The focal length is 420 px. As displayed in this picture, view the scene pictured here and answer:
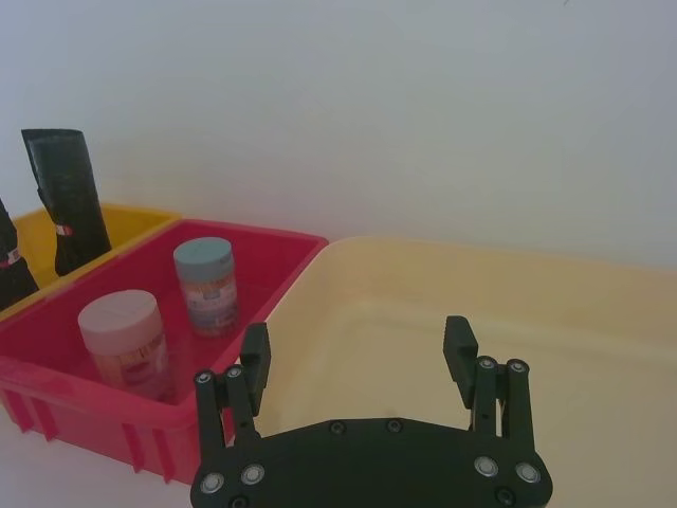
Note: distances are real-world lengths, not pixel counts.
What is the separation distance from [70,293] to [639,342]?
47.6 centimetres

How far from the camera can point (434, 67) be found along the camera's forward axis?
34.0 centimetres

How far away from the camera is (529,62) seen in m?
0.314

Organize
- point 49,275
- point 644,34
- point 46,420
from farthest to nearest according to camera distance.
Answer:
point 49,275 > point 644,34 > point 46,420

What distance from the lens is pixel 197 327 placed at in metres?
0.374

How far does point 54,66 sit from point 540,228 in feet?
1.819

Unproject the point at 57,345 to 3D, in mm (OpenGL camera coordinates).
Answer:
(-217, -71, -321)

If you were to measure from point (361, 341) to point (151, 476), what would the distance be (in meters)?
0.194

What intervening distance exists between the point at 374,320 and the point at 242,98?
0.257 m

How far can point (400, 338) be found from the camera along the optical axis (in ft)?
1.254

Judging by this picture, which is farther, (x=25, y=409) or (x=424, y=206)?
(x=424, y=206)

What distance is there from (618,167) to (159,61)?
1.443ft

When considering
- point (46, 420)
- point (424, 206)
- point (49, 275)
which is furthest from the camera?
point (49, 275)

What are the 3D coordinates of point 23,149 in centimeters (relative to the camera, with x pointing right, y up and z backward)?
(-41.9, 14.0, -55.3)

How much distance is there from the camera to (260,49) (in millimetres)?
384

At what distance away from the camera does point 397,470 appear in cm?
10.2

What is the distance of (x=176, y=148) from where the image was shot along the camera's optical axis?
1.556 ft

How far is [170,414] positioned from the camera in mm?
215

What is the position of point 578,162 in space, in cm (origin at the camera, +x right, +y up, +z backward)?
(19.9, 7.6, -34.0)

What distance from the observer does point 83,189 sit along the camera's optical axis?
407mm

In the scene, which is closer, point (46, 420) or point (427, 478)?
point (427, 478)

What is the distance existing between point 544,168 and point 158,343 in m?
0.335
